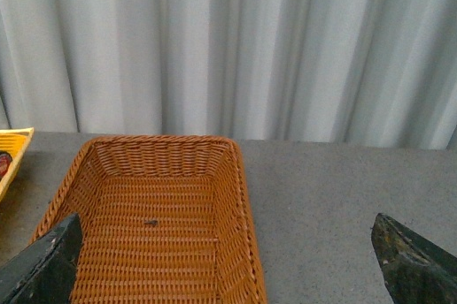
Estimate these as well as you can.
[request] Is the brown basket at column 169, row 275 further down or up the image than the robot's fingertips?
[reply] down
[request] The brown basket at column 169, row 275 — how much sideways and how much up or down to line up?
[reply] left: 0.033 metres, down: 0.263 metres
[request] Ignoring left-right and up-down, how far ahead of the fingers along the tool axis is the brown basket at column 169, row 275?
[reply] 0.197 metres
